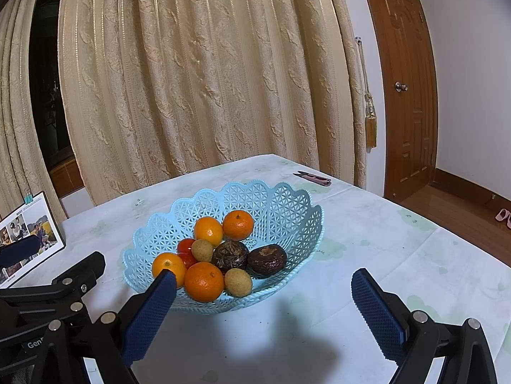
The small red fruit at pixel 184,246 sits 25 cm from the camera.
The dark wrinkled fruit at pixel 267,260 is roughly 4 cm across.
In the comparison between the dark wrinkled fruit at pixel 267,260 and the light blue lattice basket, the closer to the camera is the dark wrinkled fruit.
